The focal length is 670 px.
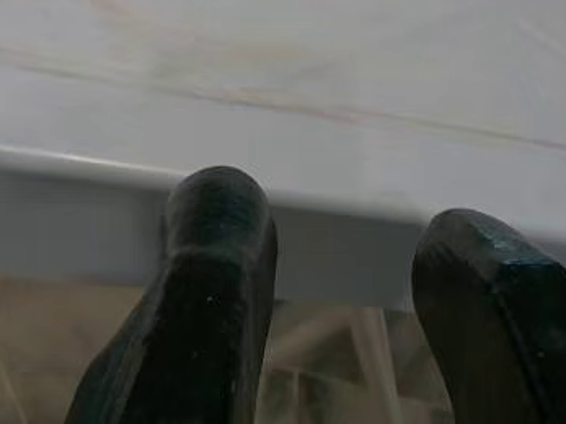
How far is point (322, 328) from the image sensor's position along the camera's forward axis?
98.1 centimetres

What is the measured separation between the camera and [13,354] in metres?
0.882

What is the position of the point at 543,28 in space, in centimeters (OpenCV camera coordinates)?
(9.5, -6.7, 23.6)

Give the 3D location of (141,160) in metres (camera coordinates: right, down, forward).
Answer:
(-0.030, -0.011, 0.142)

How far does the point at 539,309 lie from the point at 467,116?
0.127m

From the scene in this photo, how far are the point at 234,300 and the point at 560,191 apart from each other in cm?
13.3

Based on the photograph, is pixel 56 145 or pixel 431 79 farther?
pixel 431 79

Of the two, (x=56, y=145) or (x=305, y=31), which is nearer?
(x=56, y=145)

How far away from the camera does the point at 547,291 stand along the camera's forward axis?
0.070m

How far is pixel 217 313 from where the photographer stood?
0.066 metres

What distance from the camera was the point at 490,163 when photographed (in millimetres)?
174

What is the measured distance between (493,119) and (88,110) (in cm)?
11.1

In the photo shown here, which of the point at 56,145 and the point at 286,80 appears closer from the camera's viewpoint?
the point at 56,145

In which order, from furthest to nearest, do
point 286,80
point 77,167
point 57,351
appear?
point 57,351, point 286,80, point 77,167

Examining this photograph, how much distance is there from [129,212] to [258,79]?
5.2 cm

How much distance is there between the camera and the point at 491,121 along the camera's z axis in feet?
0.617

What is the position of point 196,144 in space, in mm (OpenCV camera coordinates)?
(-19, -15, 149)

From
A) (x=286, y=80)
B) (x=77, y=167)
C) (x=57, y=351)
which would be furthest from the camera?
(x=57, y=351)

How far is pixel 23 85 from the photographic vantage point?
0.150 metres

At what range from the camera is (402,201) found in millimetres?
155

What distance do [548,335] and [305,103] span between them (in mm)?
114

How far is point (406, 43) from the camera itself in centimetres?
20.3
